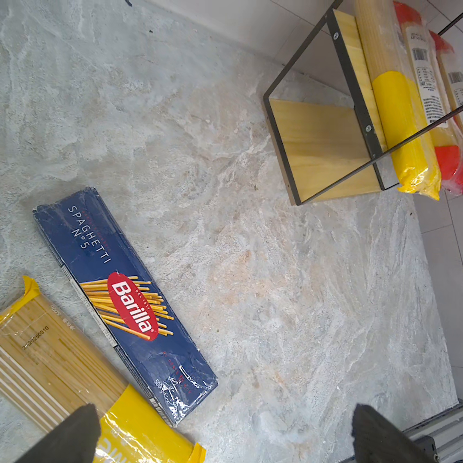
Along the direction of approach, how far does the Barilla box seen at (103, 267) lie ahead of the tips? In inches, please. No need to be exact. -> 8
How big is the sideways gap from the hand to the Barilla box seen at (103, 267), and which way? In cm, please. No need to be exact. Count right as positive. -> -14
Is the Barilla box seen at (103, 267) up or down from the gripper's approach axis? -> down
